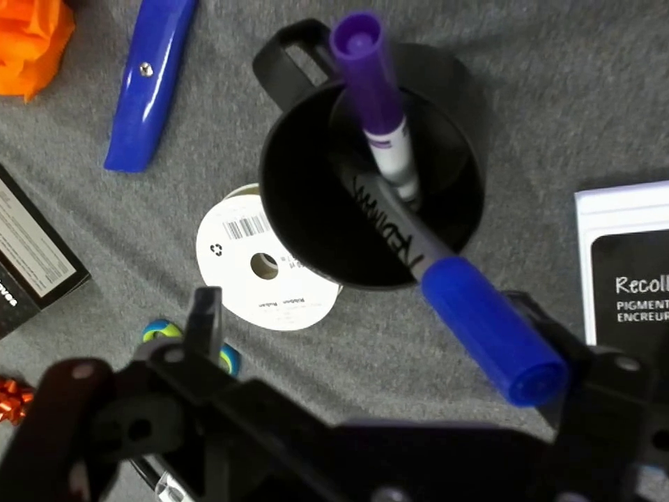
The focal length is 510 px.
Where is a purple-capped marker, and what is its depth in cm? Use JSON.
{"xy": [356, 35], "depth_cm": 14.2}
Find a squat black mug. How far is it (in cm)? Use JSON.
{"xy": [325, 232], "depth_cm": 22.4}
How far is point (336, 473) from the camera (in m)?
0.073
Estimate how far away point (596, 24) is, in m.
0.216
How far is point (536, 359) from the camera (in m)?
0.127
